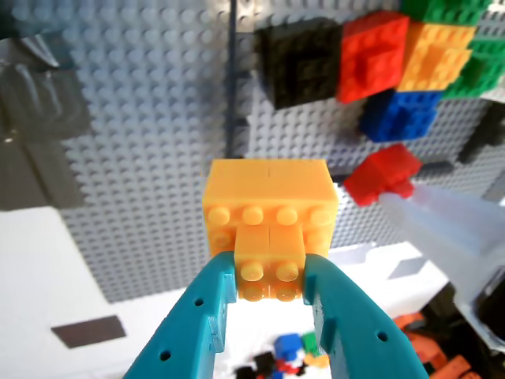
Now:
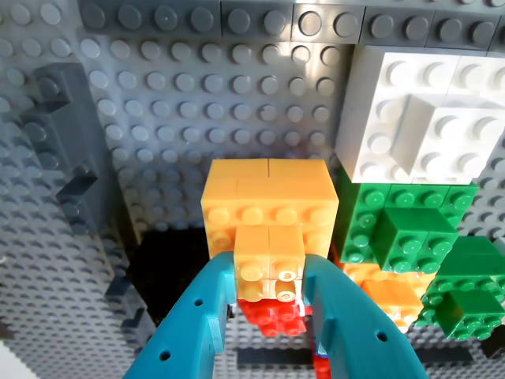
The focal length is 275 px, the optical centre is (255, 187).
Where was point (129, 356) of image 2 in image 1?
[196, 217]
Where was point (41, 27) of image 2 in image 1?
out of view
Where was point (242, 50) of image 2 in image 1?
out of view
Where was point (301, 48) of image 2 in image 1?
out of view
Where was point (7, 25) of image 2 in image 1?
out of view
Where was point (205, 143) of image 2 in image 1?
out of view
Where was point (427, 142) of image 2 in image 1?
out of view
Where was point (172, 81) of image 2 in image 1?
out of view
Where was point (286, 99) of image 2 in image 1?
out of view
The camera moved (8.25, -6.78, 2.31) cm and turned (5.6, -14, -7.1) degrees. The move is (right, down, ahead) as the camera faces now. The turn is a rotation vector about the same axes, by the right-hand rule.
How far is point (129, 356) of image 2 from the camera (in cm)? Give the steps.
Same point in image 1: (196, 217)
Lens distortion: small
With the camera's turn undone = (196, 217) rotated by (-5.6, 14, 7.1) degrees = (259, 240)
Parallax in x = 259 - 129 = 130 px
Pixels from centre = 259 - 255 = 4 px
Depth = (focal length * move right - pixels from centre * move ahead) / parallax = (275 * 8.25 - 4 * 2.31) / 130 = (2268.75 - 9.24) / 130 = 2259.51 / 130 = 17.4 cm
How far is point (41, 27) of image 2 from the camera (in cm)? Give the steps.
Same point in image 1: out of view, so can't triangulate
Depth by eye ≈ 7.0 cm
